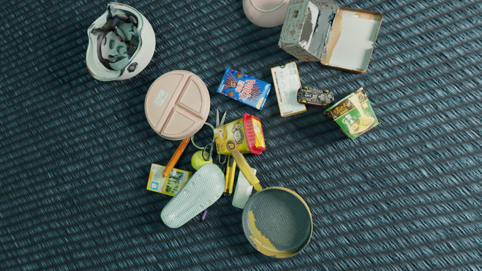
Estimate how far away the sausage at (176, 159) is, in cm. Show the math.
Edge pixels: (188, 137), (163, 177)
Actual size ≈ 14.8 cm
Size in pixels = √((188 − 163)² + (177 − 137)²) = 47 px
Focal length ≈ 350 px
Distance = focal length × actual size / size in pixels = 350 × 14.8 / 47 = 110.2 cm
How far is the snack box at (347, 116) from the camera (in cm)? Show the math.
Edge pixels: (323, 114), (363, 89)
Actual size ≈ 12.5 cm
Size in pixels = √((363 − 323)² + (114 − 89)²) = 47 px
Distance = focal length × actual size / size in pixels = 350 × 12.5 / 47 = 93.1 cm
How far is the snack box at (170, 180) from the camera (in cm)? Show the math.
Edge pixels: (151, 166), (191, 175)
Actual size ≈ 13.3 cm
Size in pixels = √((191 − 151)² + (175 − 166)²) = 41 px
Distance = focal length × actual size / size in pixels = 350 × 13.3 / 41 = 113.5 cm
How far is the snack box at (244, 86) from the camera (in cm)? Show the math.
Edge pixels: (221, 79), (267, 98)
Actual size ≈ 15.2 cm
Size in pixels = √((267 − 221)² + (98 − 79)²) = 50 px
Distance = focal length × actual size / size in pixels = 350 × 15.2 / 50 = 106.4 cm
